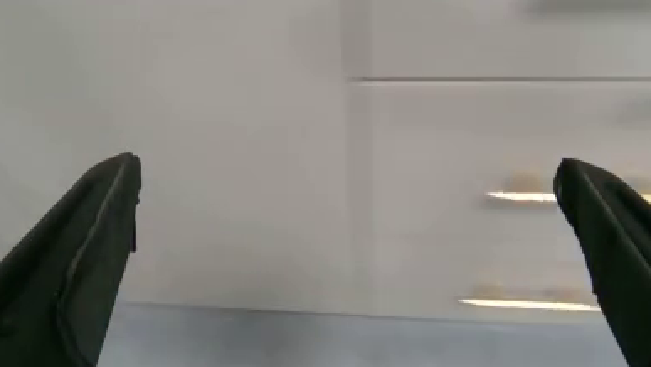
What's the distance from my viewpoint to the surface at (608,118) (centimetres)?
47.3 centimetres.
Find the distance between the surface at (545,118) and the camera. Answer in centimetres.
47.6 centimetres.
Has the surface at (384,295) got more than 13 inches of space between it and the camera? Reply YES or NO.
YES.
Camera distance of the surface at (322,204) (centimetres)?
59.1 centimetres.
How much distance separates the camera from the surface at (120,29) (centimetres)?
43.0 centimetres.
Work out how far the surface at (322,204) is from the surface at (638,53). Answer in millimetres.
319 millimetres.
